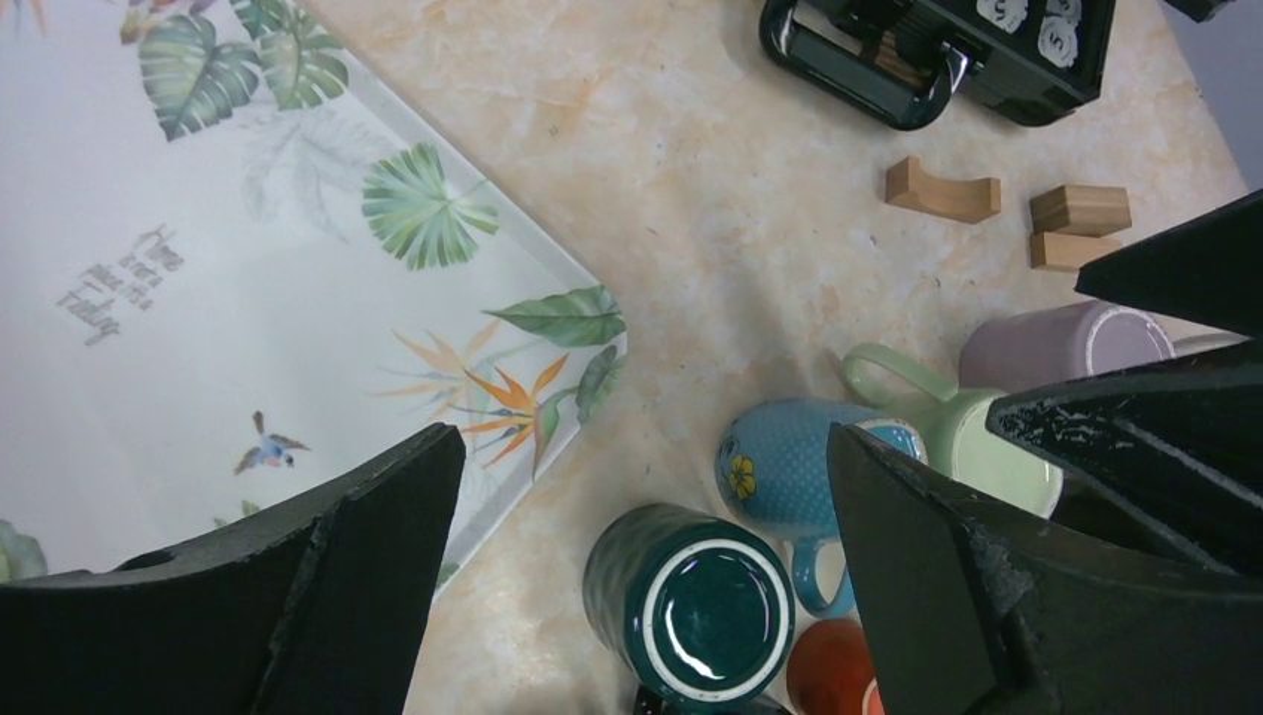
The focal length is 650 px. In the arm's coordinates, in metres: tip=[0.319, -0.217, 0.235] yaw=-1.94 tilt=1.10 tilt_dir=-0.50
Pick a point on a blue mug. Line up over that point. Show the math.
Blue mug: at (790, 469)
Spot straight below the gripper: (542, 470)
Error right in the image ≈ 0.117 m
Error up in the image ≈ 0.001 m
Image right, in the arm's axes = (cos(yaw), sin(yaw)) = (cos(-1.94), sin(-1.94)) = (-0.361, -0.933)
Image up, in the arm's axes = (-sin(yaw), cos(yaw)) = (0.933, -0.361)
Move = error right × image right + error up × image up = 0.117 × (-0.361, -0.933) + 0.001 × (0.933, -0.361) = (-0.041, -0.110) m
Target = tip + move = (0.319, -0.217) + (-0.041, -0.110) = (0.278, -0.327) m
Length of the move = √((-0.041)² + (-0.110)²) = 0.117 m
Lined up before moving (within 0.02 m)? 0.117 ≥ 0.02, so no
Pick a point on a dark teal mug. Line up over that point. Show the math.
Dark teal mug: at (693, 602)
Spot straight below the gripper: (542, 470)
Error right in the image ≈ 0.062 m
Error up in the image ≈ -0.058 m
Image right, in the arm's axes = (cos(yaw), sin(yaw)) = (cos(-1.94), sin(-1.94)) = (-0.361, -0.933)
Image up, in the arm's axes = (-sin(yaw), cos(yaw)) = (0.933, -0.361)
Move = error right × image right + error up × image up = 0.062 × (-0.361, -0.933) + (-0.058) × (0.933, -0.361) = (-0.076, -0.037) m
Target = tip + move = (0.319, -0.217) + (-0.076, -0.037) = (0.243, -0.254) m
Length of the move = √((-0.076)² + (-0.037)²) = 0.085 m
Lined up before moving (within 0.02 m)? 0.085 ≥ 0.02, so no
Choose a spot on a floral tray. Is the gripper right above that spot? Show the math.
Floral tray: at (224, 298)
Spot straight below the gripper: (542, 470)
Error right in the image ≈ -0.162 m
Error up in the image ≈ 0.082 m
Image right, in the arm's axes = (cos(yaw), sin(yaw)) = (cos(-1.94), sin(-1.94)) = (-0.361, -0.933)
Image up, in the arm's axes = (-sin(yaw), cos(yaw)) = (0.933, -0.361)
Move = error right × image right + error up × image up = -0.162 × (-0.361, -0.933) + 0.082 × (0.933, -0.361) = (0.135, 0.122) m
Target = tip + move = (0.319, -0.217) + (0.135, 0.122) = (0.454, -0.095) m
Length of the move = √(0.135² + 0.122²) = 0.182 m
Lined up (within 0.02 m)? 0.182 ≥ 0.02, so no
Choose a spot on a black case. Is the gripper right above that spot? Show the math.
Black case: at (953, 51)
Spot straight below the gripper: (542, 470)
Error right in the image ≈ 0.251 m
Error up in the image ≈ 0.272 m
Image right, in the arm's axes = (cos(yaw), sin(yaw)) = (cos(-1.94), sin(-1.94)) = (-0.361, -0.933)
Image up, in the arm's axes = (-sin(yaw), cos(yaw)) = (0.933, -0.361)
Move = error right × image right + error up × image up = 0.251 × (-0.361, -0.933) + 0.272 × (0.933, -0.361) = (0.163, -0.332) m
Target = tip + move = (0.319, -0.217) + (0.163, -0.332) = (0.482, -0.549) m
Length of the move = √(0.163² + (-0.332)²) = 0.370 m
Lined up (within 0.02 m)? 0.370 ≥ 0.02, so no
